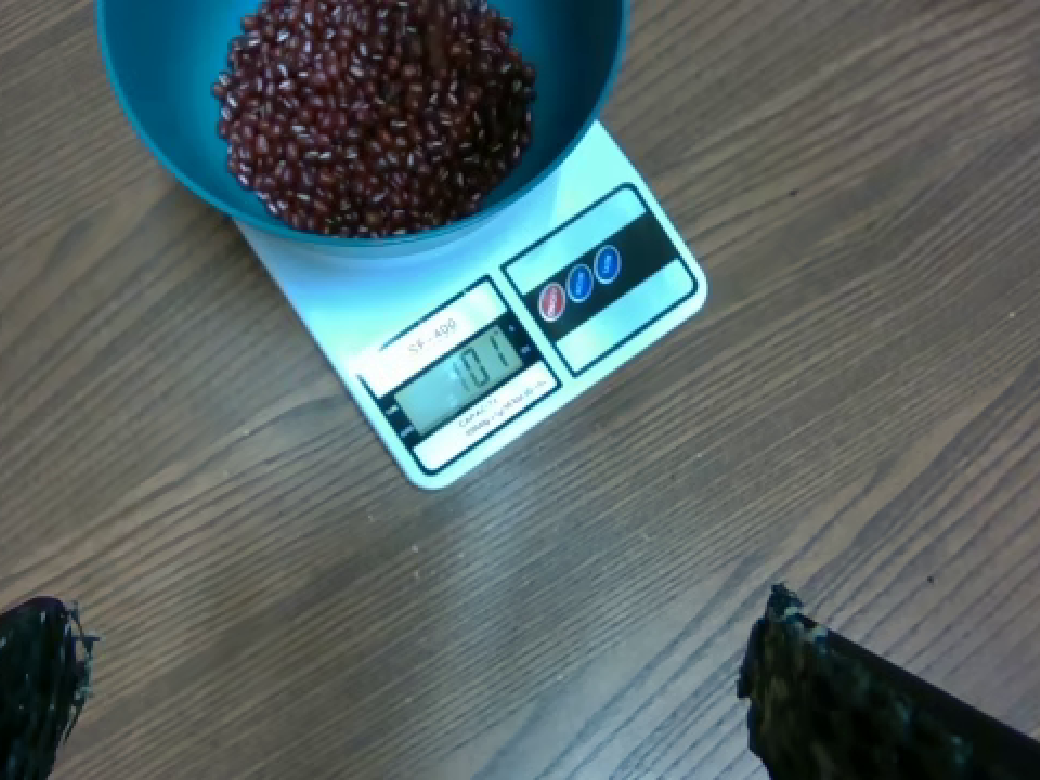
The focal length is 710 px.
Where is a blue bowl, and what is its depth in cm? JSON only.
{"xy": [165, 35], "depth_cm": 24.9}
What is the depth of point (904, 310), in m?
0.313
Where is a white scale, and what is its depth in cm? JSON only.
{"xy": [473, 328], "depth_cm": 29.0}
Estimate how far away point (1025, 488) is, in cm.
30.5
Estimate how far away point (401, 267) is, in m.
0.290
